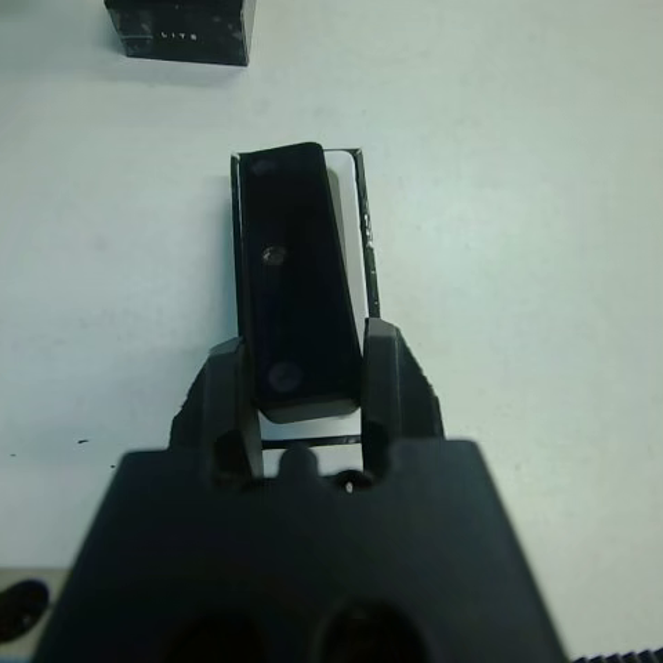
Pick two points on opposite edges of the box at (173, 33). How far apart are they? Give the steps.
Real size ≈ 5.5 cm
Edge pixels: (118, 33), (250, 33)
Apparent size = 250 − 118 = 132 px
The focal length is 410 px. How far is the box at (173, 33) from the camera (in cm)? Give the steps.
Distance from the camera = focal length × real size / apparent size = 410 × 5.5 / 132 = 17.1 cm
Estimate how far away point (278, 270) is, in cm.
12.6
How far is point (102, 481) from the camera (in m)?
0.15
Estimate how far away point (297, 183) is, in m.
0.14
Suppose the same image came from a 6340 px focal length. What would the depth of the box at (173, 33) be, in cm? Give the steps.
Distance from the camera = focal length × real size / apparent size = 6340 × 5.5 / 132 = 264.2 cm
